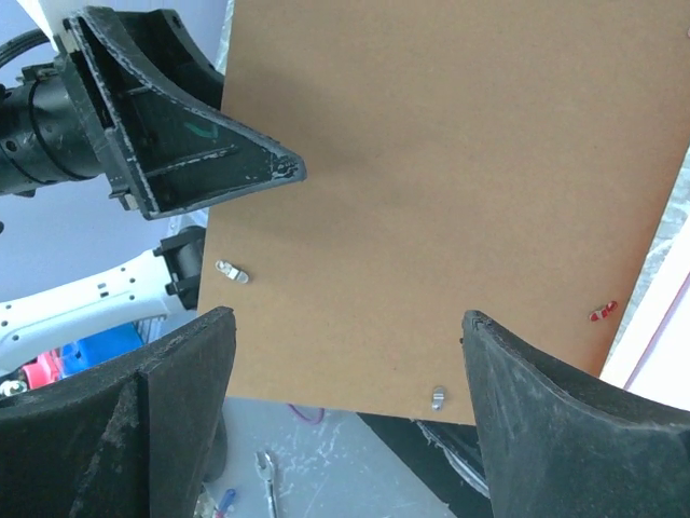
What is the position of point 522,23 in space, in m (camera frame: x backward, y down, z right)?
(-0.274, -0.142, 0.107)

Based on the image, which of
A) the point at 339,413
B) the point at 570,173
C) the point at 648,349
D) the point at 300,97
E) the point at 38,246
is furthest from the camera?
the point at 38,246

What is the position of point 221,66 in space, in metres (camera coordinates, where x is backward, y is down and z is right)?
(-0.703, -0.287, -0.184)

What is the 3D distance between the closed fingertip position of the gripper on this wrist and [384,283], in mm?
175

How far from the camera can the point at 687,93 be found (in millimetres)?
294

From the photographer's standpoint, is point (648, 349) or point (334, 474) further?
point (334, 474)

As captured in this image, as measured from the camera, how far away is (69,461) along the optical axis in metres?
0.07

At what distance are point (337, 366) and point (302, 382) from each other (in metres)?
0.03

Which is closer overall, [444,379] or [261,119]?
[261,119]

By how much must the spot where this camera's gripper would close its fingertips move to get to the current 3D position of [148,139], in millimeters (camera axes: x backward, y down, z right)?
(-92, -79, -101)

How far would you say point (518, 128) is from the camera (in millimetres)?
295

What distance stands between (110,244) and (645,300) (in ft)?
2.50

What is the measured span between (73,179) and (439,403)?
287mm

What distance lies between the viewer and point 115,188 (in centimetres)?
24.9

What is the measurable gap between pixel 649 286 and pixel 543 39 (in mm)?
189

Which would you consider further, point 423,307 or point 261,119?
point 423,307

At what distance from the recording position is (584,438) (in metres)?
0.06

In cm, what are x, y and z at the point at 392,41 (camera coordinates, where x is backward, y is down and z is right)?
(-27.2, -12.7, 2.8)

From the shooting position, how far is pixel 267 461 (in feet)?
2.23

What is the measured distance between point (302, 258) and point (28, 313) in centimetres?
33.4

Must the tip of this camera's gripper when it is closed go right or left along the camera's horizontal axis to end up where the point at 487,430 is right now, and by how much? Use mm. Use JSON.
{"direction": "right", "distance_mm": 34}

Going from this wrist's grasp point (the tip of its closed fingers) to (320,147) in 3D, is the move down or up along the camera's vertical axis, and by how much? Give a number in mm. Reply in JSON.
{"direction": "up", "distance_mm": 87}

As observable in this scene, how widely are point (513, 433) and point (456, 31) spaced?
0.816 feet

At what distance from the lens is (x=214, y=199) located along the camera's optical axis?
0.821 feet

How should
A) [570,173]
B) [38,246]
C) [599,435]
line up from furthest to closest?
[38,246], [570,173], [599,435]

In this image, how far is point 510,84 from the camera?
286mm

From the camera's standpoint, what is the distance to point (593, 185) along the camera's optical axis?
0.31 meters
